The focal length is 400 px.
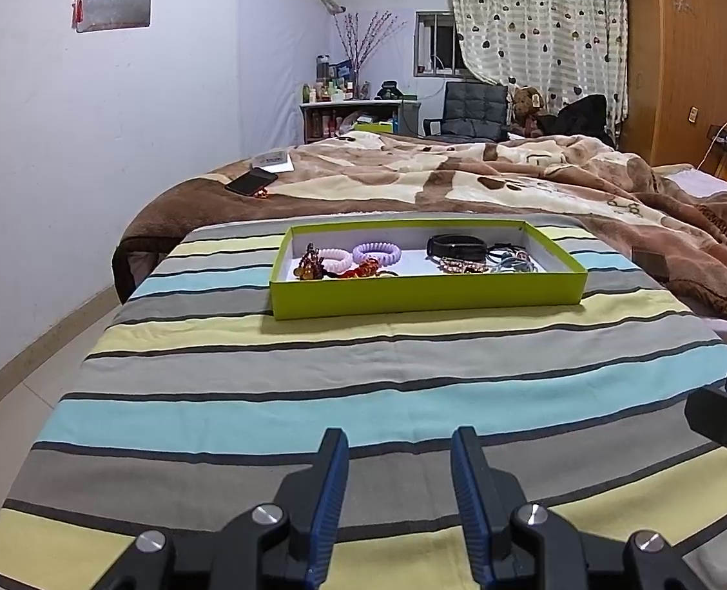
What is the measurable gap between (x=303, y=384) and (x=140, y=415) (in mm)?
113

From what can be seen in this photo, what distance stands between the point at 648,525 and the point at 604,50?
2925 mm

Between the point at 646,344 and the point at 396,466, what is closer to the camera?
the point at 396,466

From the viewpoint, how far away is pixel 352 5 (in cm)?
247.3

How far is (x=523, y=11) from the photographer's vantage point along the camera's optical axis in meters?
2.053

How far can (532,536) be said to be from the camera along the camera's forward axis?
0.064 m

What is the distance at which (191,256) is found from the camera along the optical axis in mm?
459

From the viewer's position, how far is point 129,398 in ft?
0.768

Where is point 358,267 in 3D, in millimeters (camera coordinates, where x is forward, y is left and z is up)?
(377, 5, 26)

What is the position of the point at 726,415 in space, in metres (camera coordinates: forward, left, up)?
(0.089, -0.125, -0.038)

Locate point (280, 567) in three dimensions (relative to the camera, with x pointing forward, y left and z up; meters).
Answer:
(0.063, 0.018, -0.052)

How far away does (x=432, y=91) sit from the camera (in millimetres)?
2605

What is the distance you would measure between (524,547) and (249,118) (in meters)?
2.417

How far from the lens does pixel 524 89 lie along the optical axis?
2.228 meters

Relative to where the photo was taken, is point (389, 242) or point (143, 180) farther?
point (143, 180)

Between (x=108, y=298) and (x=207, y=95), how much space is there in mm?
1099

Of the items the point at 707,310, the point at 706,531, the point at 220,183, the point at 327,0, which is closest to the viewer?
the point at 706,531

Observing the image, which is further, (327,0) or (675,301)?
(327,0)

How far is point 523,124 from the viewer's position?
91.35 inches

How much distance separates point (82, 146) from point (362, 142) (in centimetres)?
115.3

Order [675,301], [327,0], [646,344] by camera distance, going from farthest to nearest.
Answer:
[327,0] → [675,301] → [646,344]

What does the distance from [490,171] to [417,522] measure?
1.158m

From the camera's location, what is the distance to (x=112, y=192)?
4.467 feet
